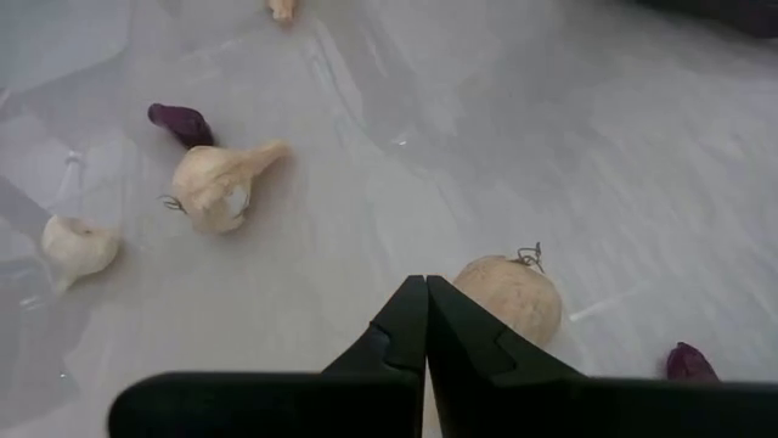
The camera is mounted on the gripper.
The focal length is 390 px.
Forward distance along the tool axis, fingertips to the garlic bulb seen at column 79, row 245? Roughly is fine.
approximately 0.09 meters
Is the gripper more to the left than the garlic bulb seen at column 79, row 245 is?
no
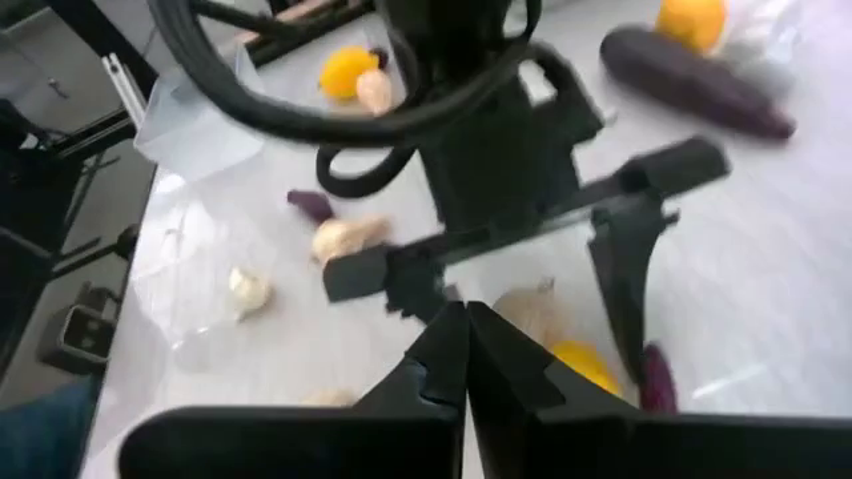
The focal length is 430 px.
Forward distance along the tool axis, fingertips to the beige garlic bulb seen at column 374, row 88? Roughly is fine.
approximately 0.38 meters
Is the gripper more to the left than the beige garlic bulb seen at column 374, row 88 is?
no
